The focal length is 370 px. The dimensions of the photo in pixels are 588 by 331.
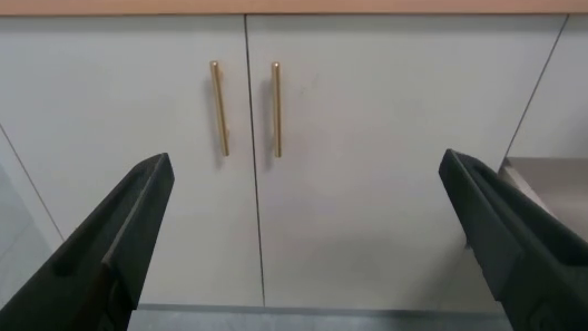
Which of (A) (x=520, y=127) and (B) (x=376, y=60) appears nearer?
(B) (x=376, y=60)

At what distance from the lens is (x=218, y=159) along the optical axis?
59.2 cm

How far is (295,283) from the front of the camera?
31.43 inches

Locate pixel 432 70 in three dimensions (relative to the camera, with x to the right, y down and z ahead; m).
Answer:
(0.190, -0.130, 0.510)

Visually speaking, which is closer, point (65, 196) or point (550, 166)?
point (65, 196)

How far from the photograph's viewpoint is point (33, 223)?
0.663 m

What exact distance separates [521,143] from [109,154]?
2.164ft

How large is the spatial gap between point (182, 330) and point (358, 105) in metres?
0.735

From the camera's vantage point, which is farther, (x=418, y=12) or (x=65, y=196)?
(x=65, y=196)

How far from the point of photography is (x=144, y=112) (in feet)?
1.759

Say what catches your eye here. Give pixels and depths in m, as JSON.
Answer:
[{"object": "cabinet doors", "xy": [372, 140], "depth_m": 0.579}]

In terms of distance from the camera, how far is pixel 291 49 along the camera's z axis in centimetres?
48.7

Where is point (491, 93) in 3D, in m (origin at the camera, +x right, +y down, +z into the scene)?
(0.283, -0.104, 0.533)

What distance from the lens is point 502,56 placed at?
500 mm

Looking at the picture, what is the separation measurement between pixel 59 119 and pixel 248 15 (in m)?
0.332

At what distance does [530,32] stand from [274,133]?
35.9 cm

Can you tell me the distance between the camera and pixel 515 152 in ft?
1.953

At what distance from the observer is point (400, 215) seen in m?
0.678
